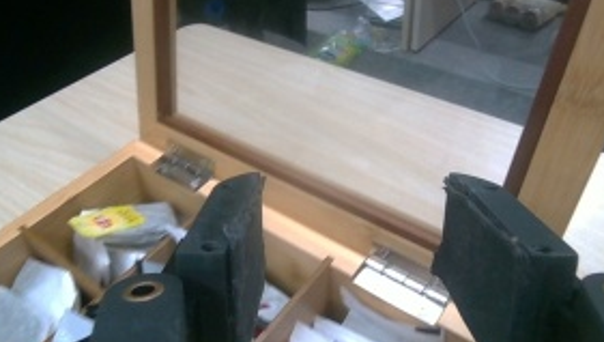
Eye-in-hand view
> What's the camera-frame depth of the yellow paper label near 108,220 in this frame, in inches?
I'd estimate 9.5 in.
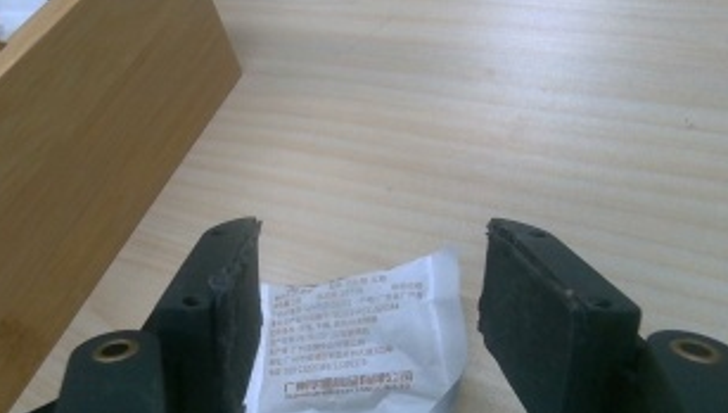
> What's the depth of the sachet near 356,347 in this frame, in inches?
I'd estimate 5.4 in.
